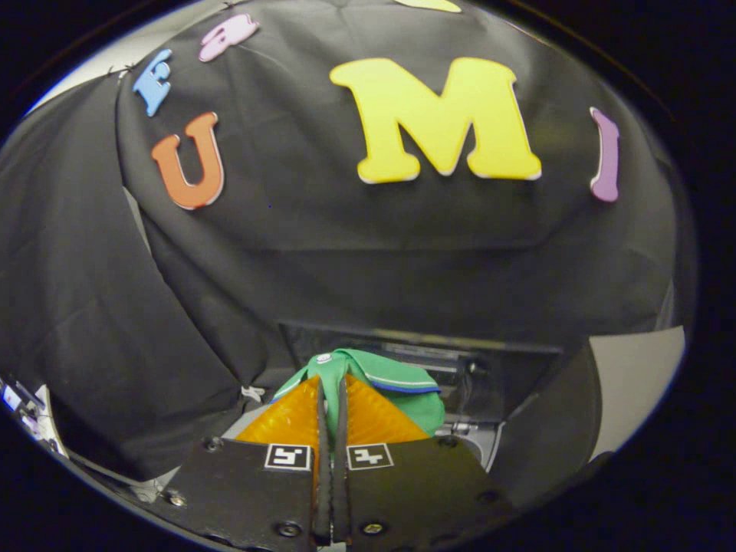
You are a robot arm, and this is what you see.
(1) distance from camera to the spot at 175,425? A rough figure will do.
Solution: 770 millimetres
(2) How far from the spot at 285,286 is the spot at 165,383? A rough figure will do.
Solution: 837 millimetres
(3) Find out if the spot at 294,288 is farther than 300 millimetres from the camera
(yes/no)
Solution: yes
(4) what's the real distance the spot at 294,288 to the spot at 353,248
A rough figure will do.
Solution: 238 millimetres
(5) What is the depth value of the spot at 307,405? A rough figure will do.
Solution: 95 millimetres
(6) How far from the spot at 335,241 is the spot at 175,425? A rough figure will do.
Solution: 1428 millimetres
